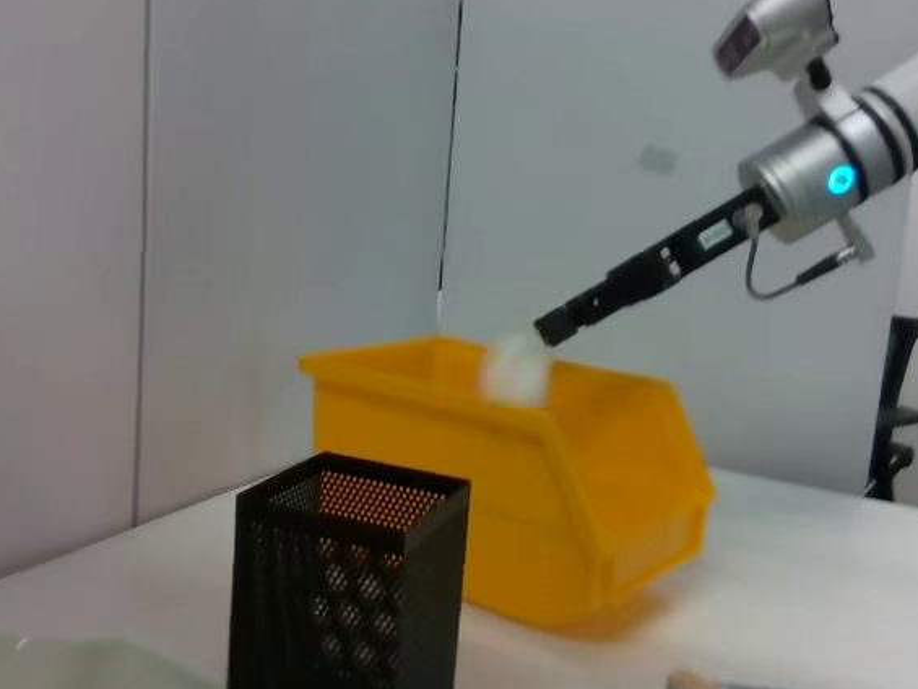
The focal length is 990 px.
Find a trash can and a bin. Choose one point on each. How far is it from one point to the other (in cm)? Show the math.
Trash can: at (350, 545), depth: about 36.3 cm
Bin: at (585, 532), depth: about 49.0 cm
Offset across the image: about 10.9 cm
Depth offset = 49.0 - 36.3 = 12.7 cm
Straight-line distance = sqrt(offset across the image^2 + depth offset^2) = sqrt(10.9^2 + 12.7^2) = 16.7 cm
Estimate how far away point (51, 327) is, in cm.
54.9
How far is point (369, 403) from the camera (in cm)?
57.3
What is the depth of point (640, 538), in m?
0.52
